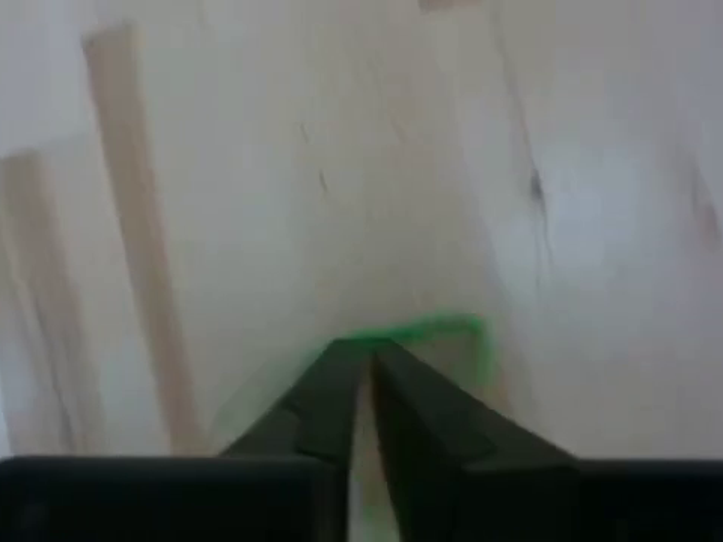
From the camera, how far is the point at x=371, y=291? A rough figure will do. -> Its depth is about 12 cm.
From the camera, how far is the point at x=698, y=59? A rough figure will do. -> Its depth is about 11 cm.
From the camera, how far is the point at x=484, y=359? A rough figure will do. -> Its depth is about 11 cm.
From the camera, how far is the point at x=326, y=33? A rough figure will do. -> Its depth is about 12 cm.
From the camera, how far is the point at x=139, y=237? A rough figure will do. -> Its depth is about 12 cm.
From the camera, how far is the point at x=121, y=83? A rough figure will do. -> Its depth is about 12 cm.
